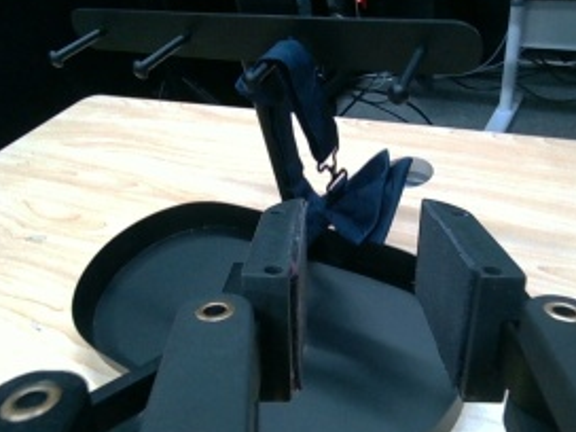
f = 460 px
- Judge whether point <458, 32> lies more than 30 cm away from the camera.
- No.
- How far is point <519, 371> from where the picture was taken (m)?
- 0.069 m from the camera.
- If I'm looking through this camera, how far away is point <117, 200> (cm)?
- Around 49.6 cm.
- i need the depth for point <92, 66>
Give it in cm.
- Somewhere near 137.0 cm.
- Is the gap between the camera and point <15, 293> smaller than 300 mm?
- No.
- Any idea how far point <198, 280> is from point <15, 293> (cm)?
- The distance is about 17.1 cm.
